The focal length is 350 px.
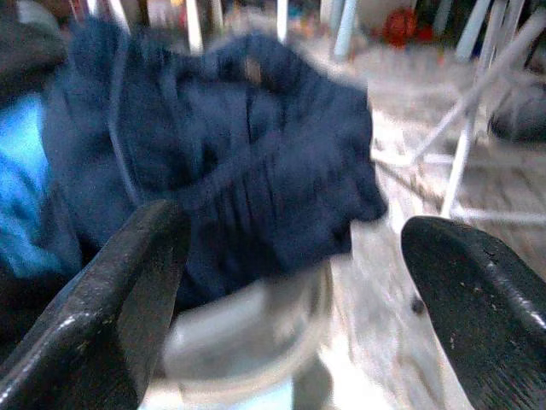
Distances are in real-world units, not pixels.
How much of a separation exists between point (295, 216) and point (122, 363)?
0.464ft

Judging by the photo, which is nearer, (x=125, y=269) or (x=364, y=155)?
(x=125, y=269)

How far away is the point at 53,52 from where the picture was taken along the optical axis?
225 millimetres

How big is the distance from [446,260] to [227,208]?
0.127 metres

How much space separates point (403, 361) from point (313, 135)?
2.407 ft

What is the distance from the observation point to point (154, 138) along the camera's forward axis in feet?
0.615

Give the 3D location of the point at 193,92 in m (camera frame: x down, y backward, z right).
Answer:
(-0.073, -0.223, -0.053)

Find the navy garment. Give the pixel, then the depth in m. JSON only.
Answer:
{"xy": [257, 163], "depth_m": 0.193}

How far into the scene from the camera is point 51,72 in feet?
0.729

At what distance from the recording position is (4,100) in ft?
0.666

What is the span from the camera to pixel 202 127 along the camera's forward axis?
207 millimetres

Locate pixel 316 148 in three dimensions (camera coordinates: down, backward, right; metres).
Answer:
(-0.034, -0.204, 0.023)

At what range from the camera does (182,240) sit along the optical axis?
0.094m

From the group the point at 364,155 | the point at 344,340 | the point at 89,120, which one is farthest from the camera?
the point at 344,340

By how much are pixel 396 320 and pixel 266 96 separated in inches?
30.02

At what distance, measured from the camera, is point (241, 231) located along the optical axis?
0.193 metres

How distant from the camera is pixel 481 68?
776 millimetres

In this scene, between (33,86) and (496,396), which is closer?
(496,396)
